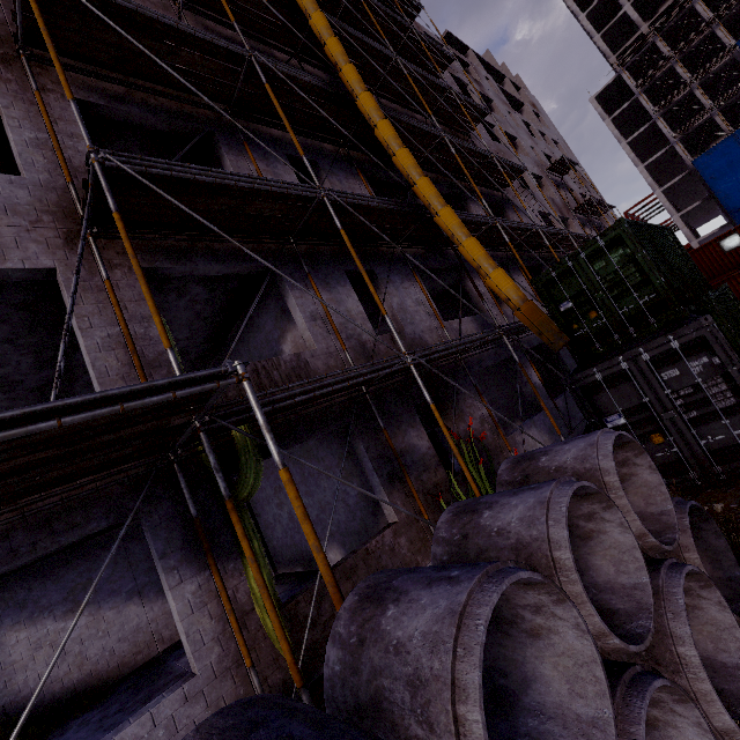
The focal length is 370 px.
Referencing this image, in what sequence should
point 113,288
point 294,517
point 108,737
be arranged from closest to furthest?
point 108,737 < point 113,288 < point 294,517

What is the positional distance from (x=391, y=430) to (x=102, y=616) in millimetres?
9685

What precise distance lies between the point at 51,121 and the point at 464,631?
958 cm

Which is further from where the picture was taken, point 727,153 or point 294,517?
point 727,153

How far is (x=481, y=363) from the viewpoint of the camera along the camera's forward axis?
39.2ft

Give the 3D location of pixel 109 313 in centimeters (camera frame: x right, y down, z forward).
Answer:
(-420, -90, 596)

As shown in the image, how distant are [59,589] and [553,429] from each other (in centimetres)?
1545

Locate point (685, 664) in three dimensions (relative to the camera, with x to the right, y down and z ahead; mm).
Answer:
(2242, 2094, 2633)

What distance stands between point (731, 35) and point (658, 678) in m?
71.4

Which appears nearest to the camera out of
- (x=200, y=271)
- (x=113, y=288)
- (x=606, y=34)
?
(x=113, y=288)

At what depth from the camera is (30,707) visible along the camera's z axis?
374 centimetres

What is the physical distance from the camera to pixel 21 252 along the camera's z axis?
560 centimetres

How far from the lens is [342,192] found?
827cm

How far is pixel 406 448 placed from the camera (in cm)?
848

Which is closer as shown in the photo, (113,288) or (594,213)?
(113,288)

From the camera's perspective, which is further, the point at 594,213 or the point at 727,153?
the point at 727,153

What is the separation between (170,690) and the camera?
4.62 meters

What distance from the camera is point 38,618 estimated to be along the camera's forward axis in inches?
374

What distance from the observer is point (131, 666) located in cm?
1009

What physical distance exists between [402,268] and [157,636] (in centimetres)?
1303

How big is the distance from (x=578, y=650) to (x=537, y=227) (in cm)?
1695

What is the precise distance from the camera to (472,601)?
6.40ft

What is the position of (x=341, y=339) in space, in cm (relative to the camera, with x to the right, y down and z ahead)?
(-64, -69, 838)
